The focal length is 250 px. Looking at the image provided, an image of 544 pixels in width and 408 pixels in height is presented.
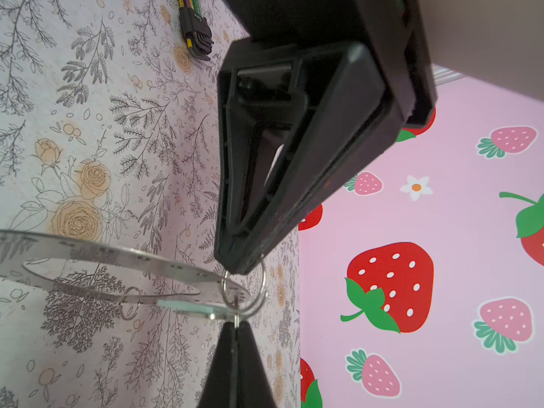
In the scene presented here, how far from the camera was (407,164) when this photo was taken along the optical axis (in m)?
0.685

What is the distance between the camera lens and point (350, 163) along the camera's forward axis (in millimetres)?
94

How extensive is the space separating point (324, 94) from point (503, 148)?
731mm

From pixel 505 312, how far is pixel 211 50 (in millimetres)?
662

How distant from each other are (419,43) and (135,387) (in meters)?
0.293

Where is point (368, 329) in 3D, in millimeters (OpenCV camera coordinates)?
(200, 250, 582)

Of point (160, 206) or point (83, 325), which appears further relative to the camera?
point (160, 206)

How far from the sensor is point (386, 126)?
0.093m

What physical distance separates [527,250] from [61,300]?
722 millimetres

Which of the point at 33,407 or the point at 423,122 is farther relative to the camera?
the point at 33,407

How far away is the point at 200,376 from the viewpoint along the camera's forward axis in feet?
0.944

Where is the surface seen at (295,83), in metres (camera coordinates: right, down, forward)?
(0.007, -0.036, 0.081)

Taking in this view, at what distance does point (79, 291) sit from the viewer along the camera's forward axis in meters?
0.173

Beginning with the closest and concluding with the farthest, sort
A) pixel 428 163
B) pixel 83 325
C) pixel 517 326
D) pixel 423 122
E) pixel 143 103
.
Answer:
pixel 423 122
pixel 83 325
pixel 143 103
pixel 517 326
pixel 428 163

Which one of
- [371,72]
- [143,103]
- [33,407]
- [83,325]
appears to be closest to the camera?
[371,72]

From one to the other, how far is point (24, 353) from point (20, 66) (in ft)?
0.622

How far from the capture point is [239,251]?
0.308 feet

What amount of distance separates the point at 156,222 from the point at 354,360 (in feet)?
1.688

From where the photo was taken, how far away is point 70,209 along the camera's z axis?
7.04 inches

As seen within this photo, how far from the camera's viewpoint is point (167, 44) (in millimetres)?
312

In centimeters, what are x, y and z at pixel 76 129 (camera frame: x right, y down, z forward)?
(-16.7, -5.9, 19.0)

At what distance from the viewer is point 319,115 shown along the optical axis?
0.250 feet
